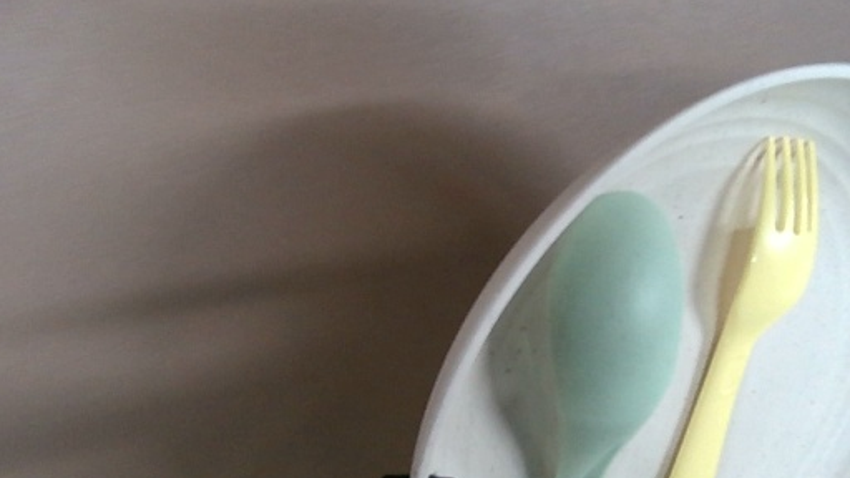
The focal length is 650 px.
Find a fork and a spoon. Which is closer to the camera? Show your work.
Fork: at (777, 268), depth ≈ 16.9 cm
Spoon: at (615, 279), depth ≈ 14.8 cm
Comparison: 14.8 < 16.9
Closer to the camera: spoon
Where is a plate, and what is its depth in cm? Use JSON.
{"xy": [847, 375], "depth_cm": 20.9}
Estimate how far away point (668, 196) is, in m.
0.161
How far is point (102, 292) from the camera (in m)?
0.215
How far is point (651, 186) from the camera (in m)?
0.158
